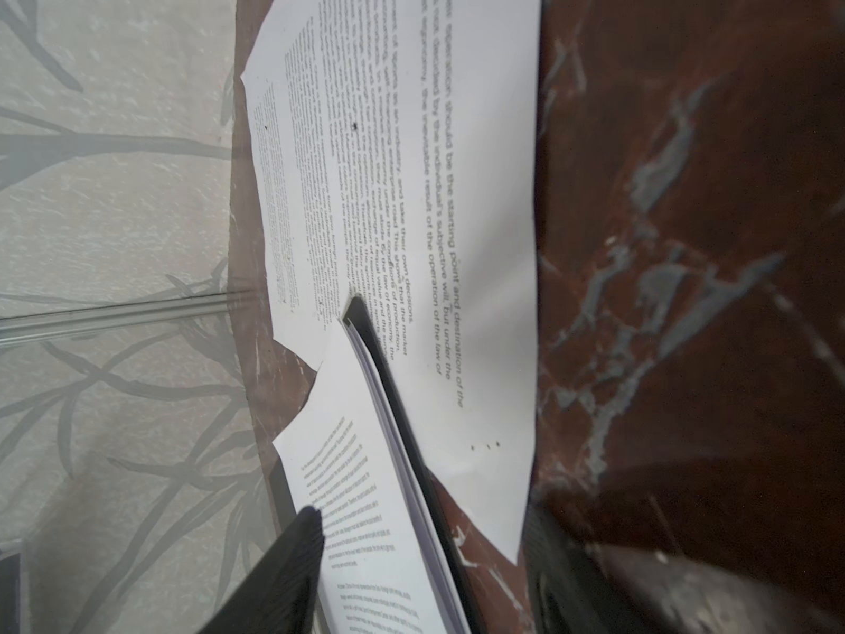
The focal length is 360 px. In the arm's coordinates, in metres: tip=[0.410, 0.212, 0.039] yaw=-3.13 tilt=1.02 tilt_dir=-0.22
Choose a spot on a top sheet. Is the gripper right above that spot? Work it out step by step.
Top sheet: at (392, 91)
Going straight down, the gripper lands at: (491, 483)
Error right in the picture ≈ -0.054 m
Error up in the picture ≈ 0.112 m
Picture right, in the arm's axes = (cos(yaw), sin(yaw)) = (cos(-3.13), sin(-3.13)) = (-1.000, -0.012)
Picture up, in the arm's axes = (-sin(yaw), cos(yaw)) = (0.012, -1.000)
Move = error right × picture right + error up × picture up = -0.054 × (-1.000, -0.012) + 0.112 × (0.012, -1.000) = (0.055, -0.111) m
Goal = tip + move = (0.410, 0.212) + (0.055, -0.111) = (0.465, 0.101) m
Length of the move = √(0.055² + (-0.111)²) = 0.124 m
Lined up (within 0.02 m)? 0.124 ≥ 0.02, so no
